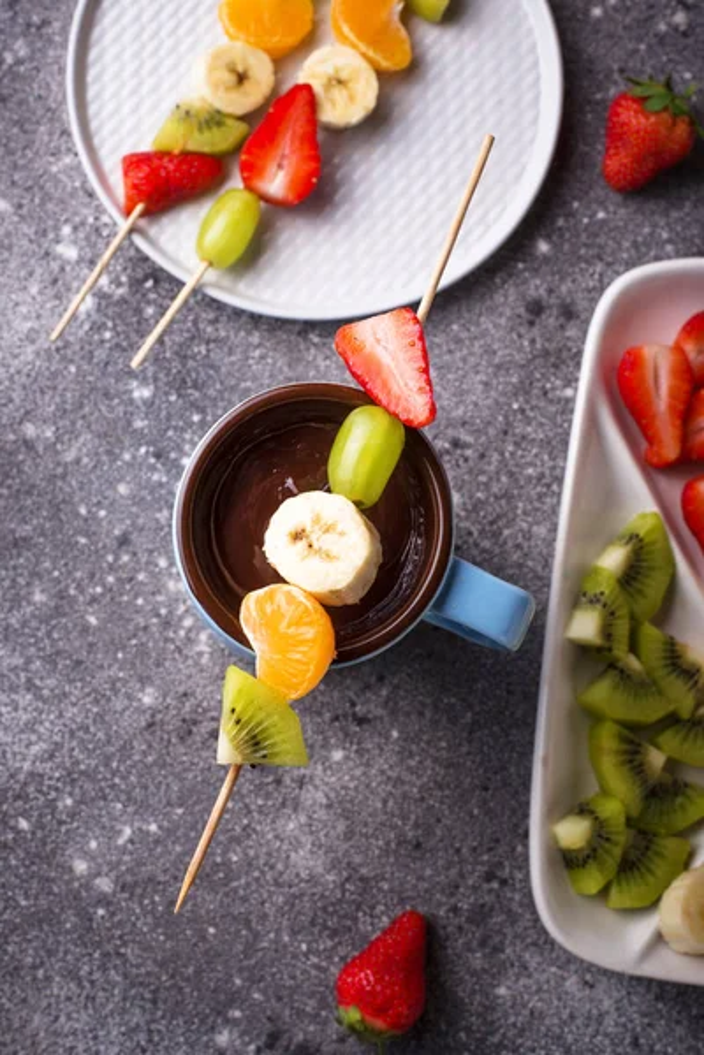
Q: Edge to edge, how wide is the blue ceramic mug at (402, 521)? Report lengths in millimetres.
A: 116mm.
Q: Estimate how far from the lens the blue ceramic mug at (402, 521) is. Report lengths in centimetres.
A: 56cm.
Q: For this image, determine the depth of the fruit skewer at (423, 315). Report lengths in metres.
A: 0.52m.
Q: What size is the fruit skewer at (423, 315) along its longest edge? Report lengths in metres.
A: 0.24m.
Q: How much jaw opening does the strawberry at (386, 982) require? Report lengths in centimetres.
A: 3cm.
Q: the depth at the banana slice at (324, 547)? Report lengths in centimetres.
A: 52cm.
